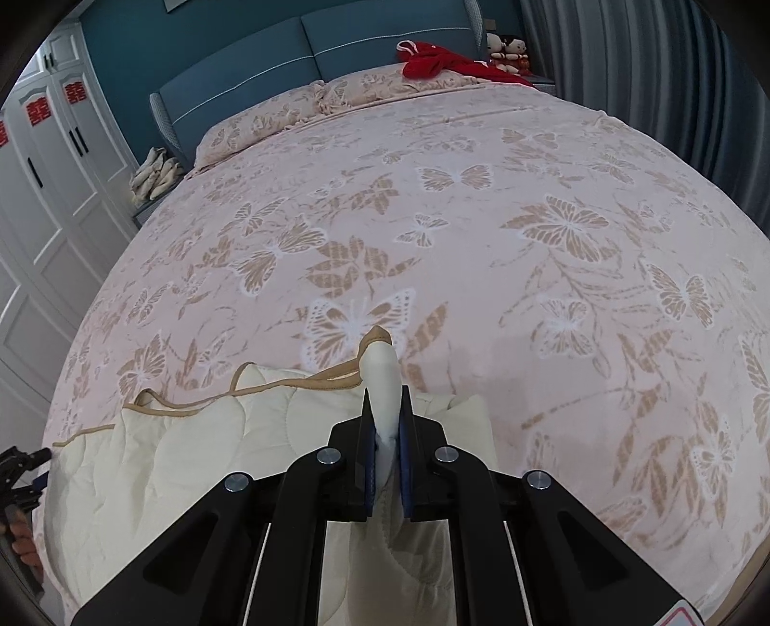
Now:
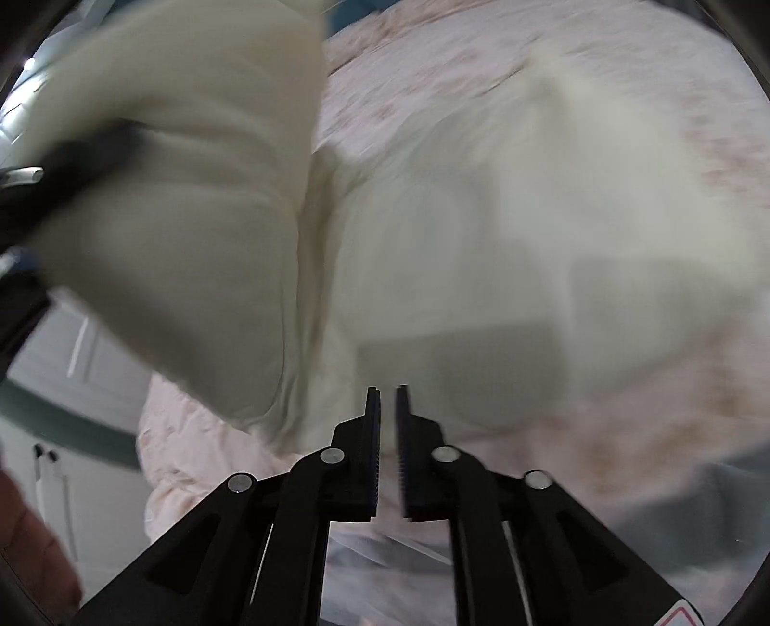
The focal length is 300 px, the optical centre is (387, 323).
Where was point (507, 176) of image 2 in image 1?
hidden
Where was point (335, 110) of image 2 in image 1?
[224, 222]
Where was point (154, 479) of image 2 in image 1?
out of view
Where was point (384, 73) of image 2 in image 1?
[288, 182]
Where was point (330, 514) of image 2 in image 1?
on the gripper
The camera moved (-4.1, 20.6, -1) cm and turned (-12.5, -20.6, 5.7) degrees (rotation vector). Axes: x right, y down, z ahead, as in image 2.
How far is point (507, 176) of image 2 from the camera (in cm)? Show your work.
Match in image 1: hidden, so can't triangulate
Estimated depth ~ 20.3 cm
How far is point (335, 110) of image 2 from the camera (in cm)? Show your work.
Match in image 1: (224, 222)
Lens distortion: too large to triangulate
Estimated depth ~ 58.5 cm
